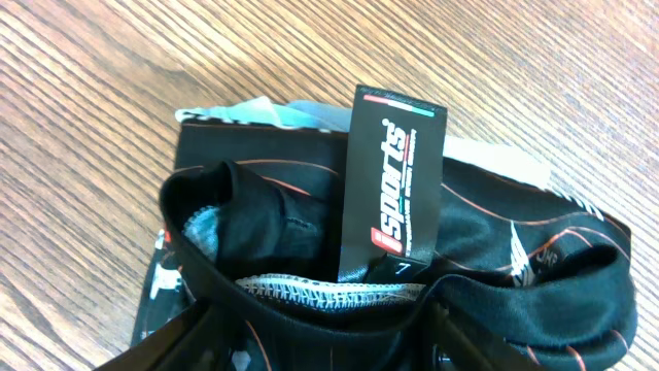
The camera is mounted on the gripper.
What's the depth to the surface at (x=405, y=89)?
17.2 cm
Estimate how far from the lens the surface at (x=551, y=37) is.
18.2 cm
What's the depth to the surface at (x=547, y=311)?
9.6 cm
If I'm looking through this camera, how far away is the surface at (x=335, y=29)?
17.1 cm
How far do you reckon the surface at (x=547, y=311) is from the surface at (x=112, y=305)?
17.2 cm
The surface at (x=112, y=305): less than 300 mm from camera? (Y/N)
Y
